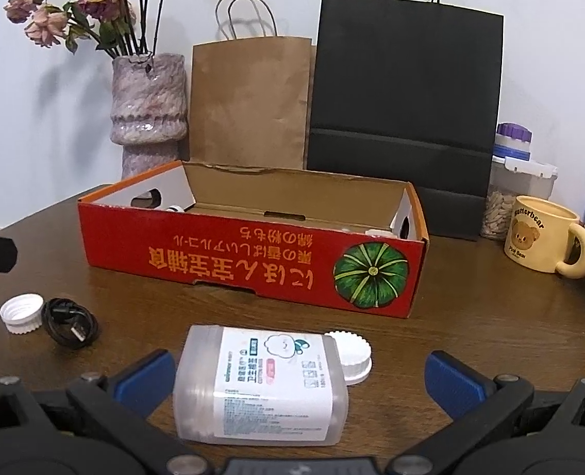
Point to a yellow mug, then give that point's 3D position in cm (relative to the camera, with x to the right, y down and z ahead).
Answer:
(541, 234), at (30.9, -0.8, 40.5)

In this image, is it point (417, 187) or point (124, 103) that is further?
point (124, 103)

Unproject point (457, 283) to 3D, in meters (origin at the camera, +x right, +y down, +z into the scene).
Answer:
(0.176, 0.047, 0.381)

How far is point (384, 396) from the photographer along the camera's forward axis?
0.22 m

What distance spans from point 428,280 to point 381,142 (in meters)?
0.21

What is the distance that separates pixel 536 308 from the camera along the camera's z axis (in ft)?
1.08

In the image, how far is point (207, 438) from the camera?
0.17 m

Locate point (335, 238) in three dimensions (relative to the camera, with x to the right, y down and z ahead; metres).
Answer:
(0.033, 0.001, 0.295)

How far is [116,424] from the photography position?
0.211ft

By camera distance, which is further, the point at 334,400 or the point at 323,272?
the point at 323,272

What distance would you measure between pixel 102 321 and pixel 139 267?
0.268 ft

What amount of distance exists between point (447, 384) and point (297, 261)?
0.683 ft

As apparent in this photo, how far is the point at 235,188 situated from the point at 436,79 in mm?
320

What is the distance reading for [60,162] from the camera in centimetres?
77.0

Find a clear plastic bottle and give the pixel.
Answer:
[262, 393]

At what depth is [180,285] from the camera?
344mm

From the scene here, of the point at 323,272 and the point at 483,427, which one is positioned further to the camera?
the point at 323,272

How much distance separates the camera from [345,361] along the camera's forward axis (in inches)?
9.11

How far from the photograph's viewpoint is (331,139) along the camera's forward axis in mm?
514
